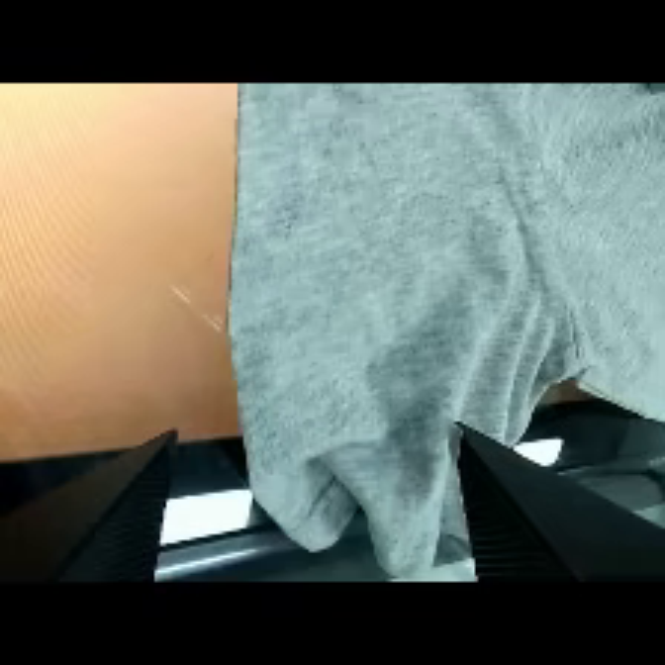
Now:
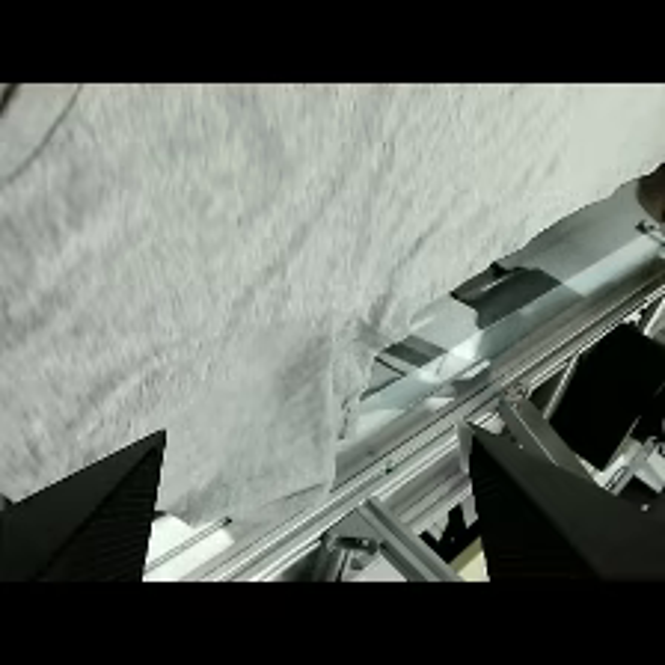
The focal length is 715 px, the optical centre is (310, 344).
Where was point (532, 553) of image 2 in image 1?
on the gripper
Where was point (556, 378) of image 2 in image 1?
out of view
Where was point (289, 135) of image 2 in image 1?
[659, 145]
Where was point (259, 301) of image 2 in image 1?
[585, 320]
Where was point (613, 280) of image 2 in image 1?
out of view
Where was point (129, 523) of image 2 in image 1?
on the gripper
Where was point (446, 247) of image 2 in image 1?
out of view
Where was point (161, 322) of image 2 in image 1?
[519, 293]
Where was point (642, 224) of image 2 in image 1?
out of view
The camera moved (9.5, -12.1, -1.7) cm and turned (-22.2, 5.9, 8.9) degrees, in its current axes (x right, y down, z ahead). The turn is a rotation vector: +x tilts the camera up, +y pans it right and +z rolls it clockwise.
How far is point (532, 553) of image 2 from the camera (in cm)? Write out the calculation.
In image 1: it moves with the camera, so can't triangulate
Depth ~ 9.2 cm
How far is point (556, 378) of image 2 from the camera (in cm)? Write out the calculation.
In image 1: out of view, so can't triangulate
Depth ~ 68.0 cm
